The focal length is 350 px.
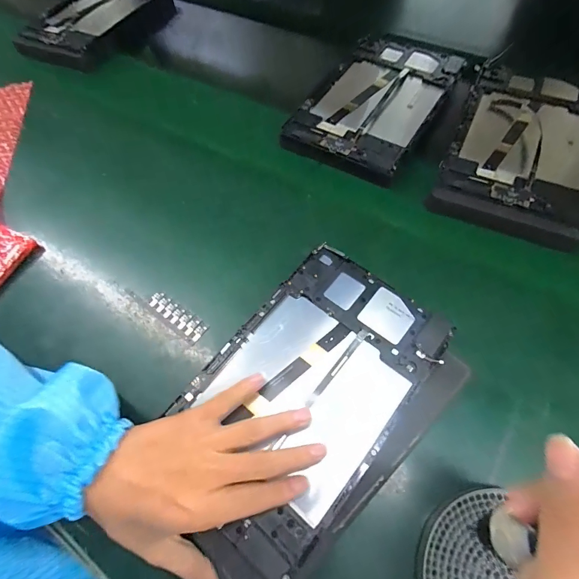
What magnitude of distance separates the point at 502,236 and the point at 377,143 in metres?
0.169

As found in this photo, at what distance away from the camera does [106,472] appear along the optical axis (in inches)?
8.78

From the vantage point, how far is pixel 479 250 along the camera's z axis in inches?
14.14

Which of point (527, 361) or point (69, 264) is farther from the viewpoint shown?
point (69, 264)

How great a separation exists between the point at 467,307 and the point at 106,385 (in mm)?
323

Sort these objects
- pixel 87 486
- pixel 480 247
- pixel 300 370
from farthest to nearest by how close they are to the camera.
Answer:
pixel 480 247
pixel 300 370
pixel 87 486

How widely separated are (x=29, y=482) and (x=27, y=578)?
0.294ft

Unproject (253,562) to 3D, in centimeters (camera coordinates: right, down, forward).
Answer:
(-2.4, 18.7, 24.1)

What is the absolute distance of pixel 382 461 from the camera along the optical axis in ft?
0.871

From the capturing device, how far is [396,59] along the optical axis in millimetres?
476

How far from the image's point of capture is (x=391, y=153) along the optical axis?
39.5 cm

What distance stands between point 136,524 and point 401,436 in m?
0.193

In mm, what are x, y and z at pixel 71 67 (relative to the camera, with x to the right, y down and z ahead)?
(-354, -360, 570)

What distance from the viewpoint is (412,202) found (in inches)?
15.11

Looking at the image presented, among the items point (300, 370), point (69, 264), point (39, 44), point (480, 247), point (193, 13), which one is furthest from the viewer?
point (69, 264)

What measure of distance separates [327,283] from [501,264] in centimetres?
17.9

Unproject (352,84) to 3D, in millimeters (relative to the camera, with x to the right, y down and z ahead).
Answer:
(83, -270, 462)

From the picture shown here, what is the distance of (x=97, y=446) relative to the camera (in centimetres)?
23.0

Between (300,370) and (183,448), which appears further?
(300,370)

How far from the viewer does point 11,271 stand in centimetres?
37.3

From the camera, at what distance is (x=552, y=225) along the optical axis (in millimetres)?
347

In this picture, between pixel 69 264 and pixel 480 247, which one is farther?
pixel 69 264

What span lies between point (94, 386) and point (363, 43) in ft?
1.798
